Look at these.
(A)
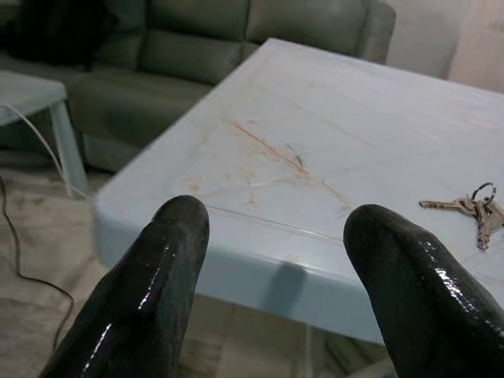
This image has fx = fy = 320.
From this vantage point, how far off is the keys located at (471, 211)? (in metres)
0.252 m.
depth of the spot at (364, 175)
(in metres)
0.280 m.
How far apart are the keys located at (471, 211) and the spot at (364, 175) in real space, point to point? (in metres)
0.086 m.
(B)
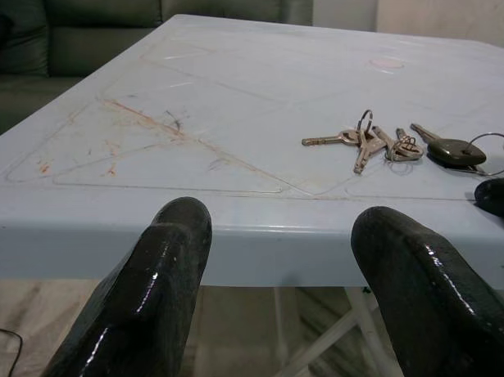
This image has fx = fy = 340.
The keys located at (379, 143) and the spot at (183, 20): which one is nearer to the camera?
The keys located at (379, 143).
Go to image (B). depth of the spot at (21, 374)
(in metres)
0.790 m.
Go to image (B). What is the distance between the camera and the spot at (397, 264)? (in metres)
0.077 m.
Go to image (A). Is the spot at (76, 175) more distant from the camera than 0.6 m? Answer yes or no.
Yes.
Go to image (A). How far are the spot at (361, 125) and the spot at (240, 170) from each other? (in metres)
0.211 m.
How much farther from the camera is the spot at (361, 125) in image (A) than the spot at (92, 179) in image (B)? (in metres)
0.191 m.
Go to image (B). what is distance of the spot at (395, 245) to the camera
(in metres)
0.078 m.
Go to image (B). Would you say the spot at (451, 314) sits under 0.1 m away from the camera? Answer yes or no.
Yes.
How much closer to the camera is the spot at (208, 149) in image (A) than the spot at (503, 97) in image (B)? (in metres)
0.128 m.
